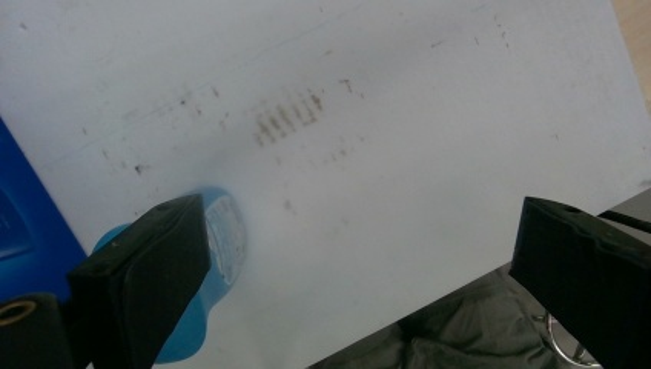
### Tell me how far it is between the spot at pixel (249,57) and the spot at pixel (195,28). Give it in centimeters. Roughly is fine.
approx. 5 centimetres

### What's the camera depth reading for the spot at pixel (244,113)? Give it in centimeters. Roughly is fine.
approx. 32 centimetres

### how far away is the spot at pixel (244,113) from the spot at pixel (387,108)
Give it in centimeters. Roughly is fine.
approx. 14 centimetres

